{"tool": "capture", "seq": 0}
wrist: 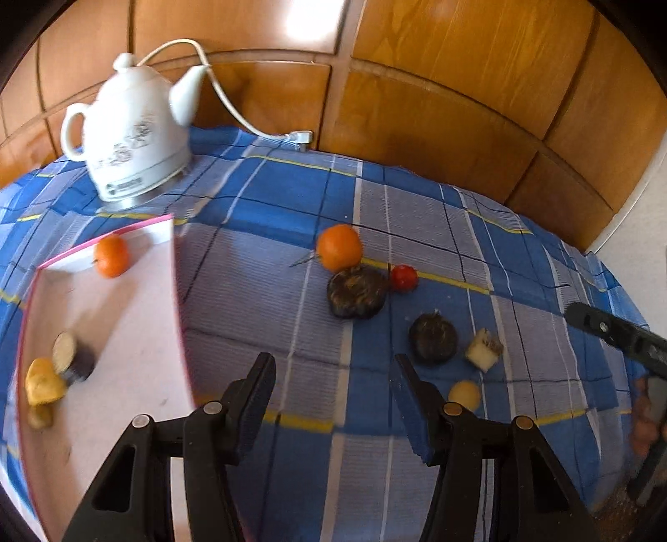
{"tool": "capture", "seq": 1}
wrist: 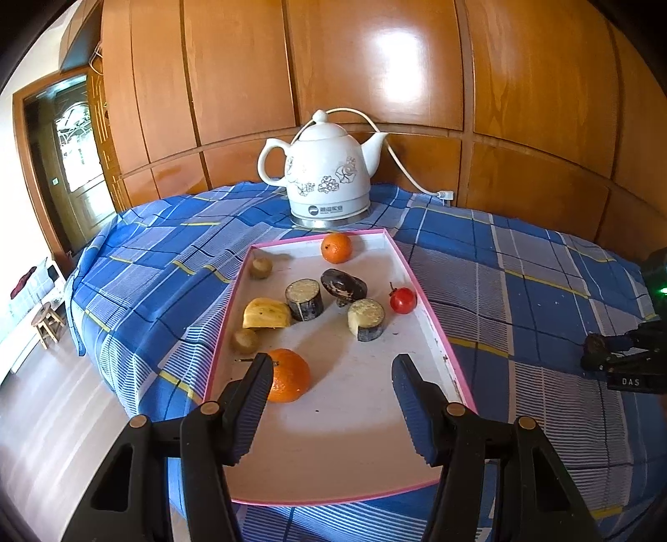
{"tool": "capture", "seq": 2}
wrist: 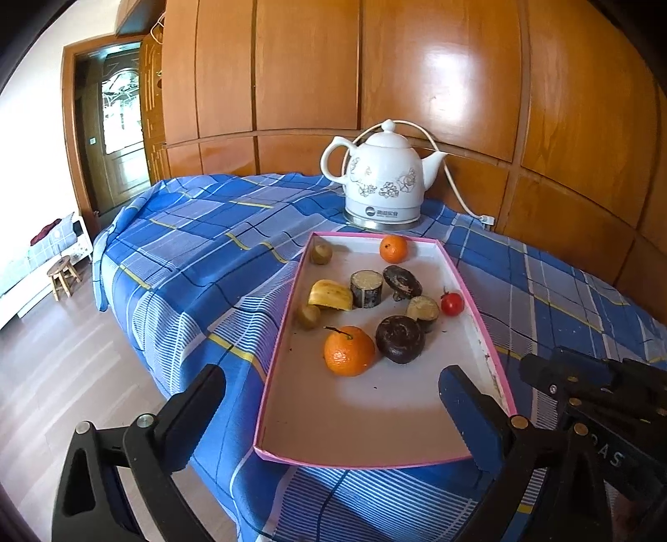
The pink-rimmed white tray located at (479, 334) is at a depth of 21.4 cm.
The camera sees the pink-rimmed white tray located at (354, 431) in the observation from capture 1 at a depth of 16.3 cm.
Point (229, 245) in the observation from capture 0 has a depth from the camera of 21.9 cm.
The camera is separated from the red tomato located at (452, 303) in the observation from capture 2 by 25.2 cm.
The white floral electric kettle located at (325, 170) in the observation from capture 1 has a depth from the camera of 36.2 cm.
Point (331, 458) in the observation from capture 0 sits 14.1 cm from the camera.
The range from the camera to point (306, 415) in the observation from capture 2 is 17.6 cm.
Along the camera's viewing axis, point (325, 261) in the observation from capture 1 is 33.1 cm out.
